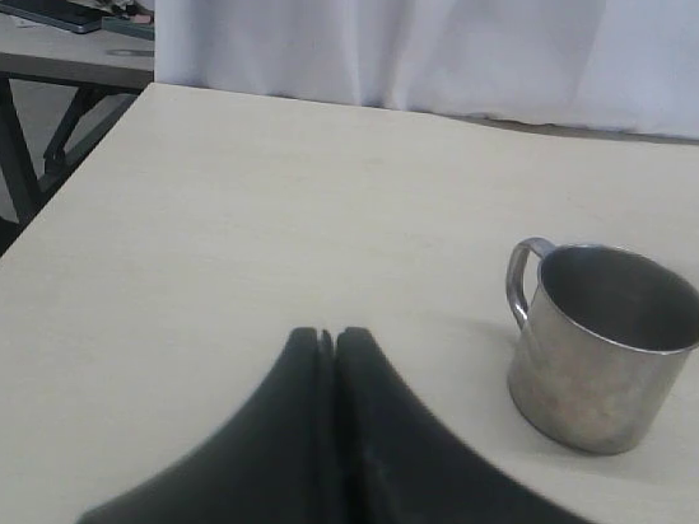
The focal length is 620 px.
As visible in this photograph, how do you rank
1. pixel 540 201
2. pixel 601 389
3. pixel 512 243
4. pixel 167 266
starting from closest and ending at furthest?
1. pixel 601 389
2. pixel 167 266
3. pixel 512 243
4. pixel 540 201

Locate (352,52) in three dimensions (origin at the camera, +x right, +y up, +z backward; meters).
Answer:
(0.003, 0.219, -0.649)

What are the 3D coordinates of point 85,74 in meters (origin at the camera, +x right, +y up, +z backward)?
(-0.319, 0.227, -0.749)

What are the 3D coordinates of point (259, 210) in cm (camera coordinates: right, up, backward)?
(-7.2, 4.1, -49.9)

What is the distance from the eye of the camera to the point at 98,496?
29.1cm

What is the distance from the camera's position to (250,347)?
0.374m

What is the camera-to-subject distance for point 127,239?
450 mm

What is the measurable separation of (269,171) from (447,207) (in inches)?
6.28

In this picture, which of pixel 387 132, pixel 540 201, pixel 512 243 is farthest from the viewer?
pixel 387 132

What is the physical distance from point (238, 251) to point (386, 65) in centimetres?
31.7

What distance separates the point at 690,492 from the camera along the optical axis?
32.3 cm

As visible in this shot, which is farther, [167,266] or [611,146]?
[611,146]

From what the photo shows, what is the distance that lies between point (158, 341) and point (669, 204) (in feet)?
1.492

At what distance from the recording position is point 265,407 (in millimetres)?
86

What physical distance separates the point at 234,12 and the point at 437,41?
0.210 meters

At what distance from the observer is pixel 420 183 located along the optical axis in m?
0.558

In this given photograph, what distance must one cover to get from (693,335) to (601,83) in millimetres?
418

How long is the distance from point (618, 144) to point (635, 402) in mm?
427

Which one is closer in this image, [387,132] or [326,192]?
[326,192]

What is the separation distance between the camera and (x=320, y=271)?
441 millimetres

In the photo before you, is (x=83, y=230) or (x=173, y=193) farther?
(x=173, y=193)

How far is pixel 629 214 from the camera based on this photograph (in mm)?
547

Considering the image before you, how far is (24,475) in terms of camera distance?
0.296 meters
